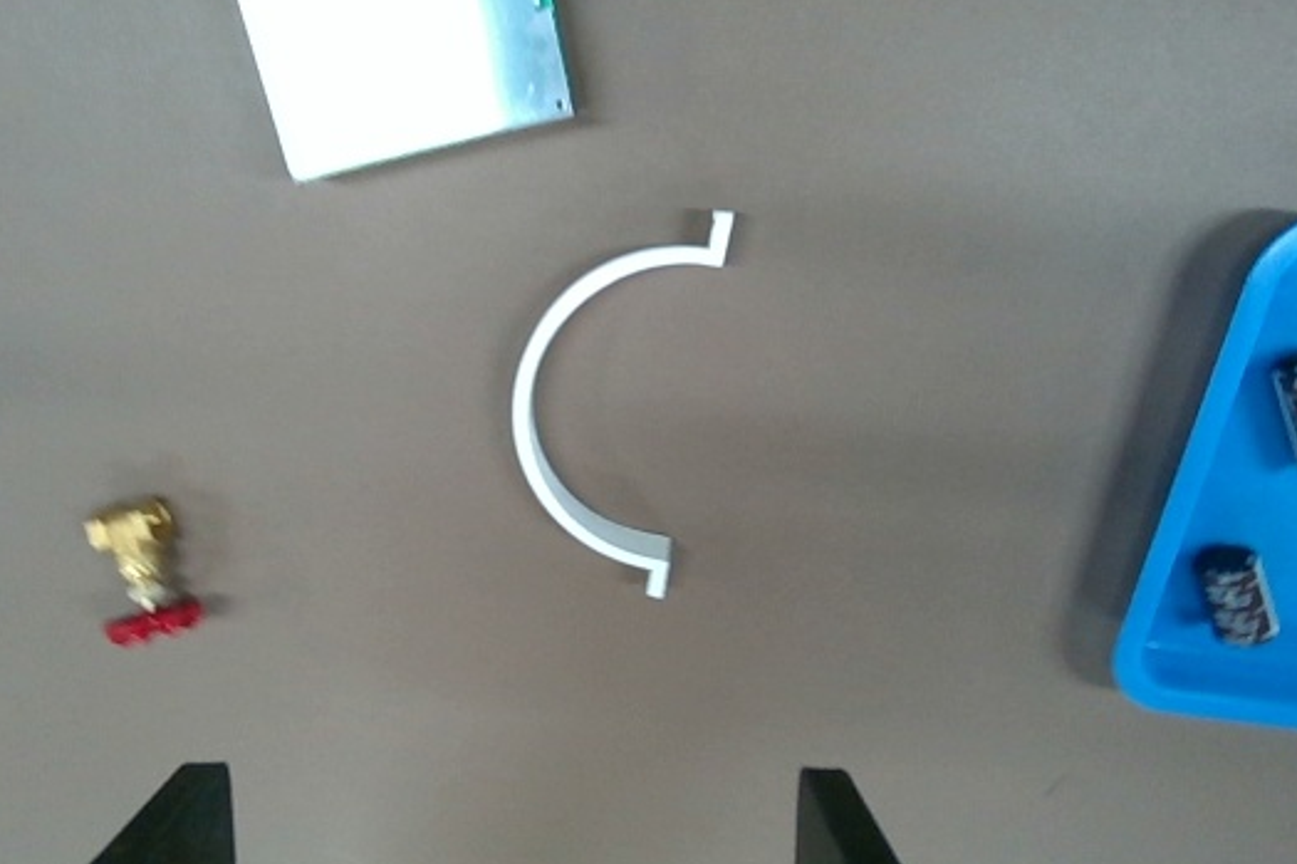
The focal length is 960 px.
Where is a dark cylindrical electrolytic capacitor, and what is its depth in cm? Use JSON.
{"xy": [1228, 570], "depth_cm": 48.5}
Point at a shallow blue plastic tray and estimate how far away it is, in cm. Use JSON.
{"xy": [1241, 488], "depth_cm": 49.7}
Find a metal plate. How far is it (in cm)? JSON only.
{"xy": [399, 13], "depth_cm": 40.2}
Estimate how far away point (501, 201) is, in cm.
46.5
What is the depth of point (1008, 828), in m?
0.575
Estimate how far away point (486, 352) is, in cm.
49.0
